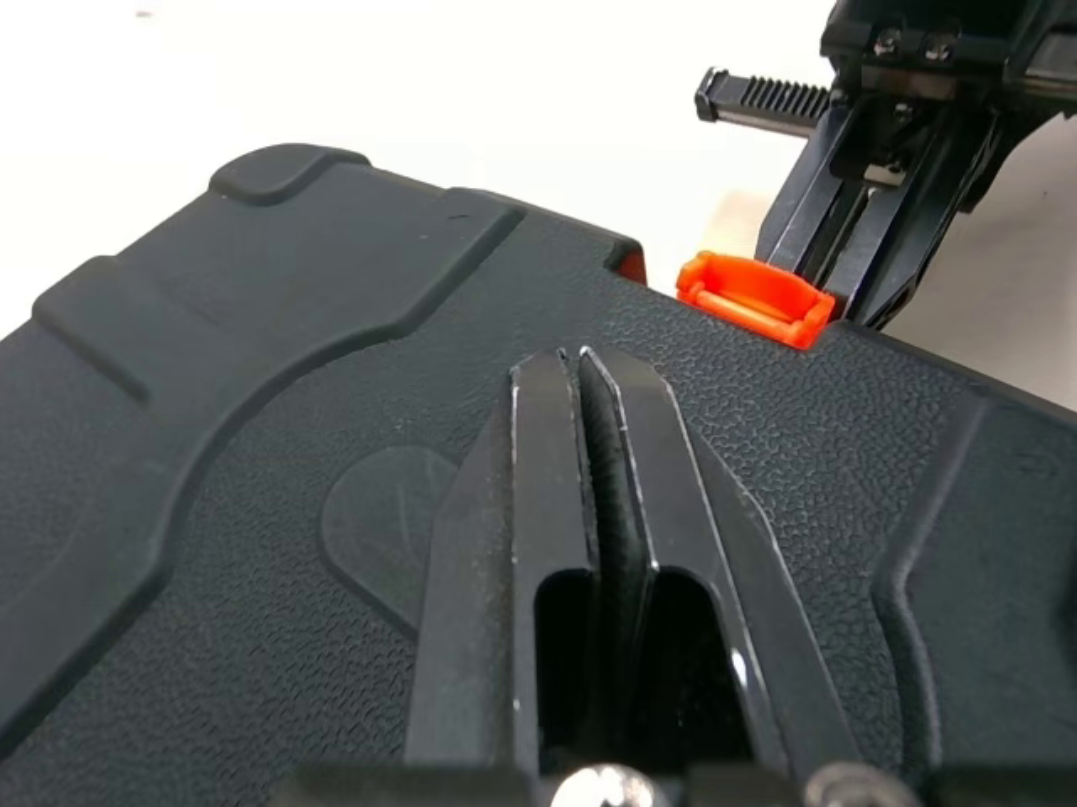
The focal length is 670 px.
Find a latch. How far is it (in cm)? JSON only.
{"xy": [756, 296], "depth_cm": 12.9}
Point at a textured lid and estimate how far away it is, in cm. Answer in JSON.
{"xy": [339, 503], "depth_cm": 10.9}
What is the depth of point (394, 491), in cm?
10.9
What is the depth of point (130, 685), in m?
0.098
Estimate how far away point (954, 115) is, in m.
0.155
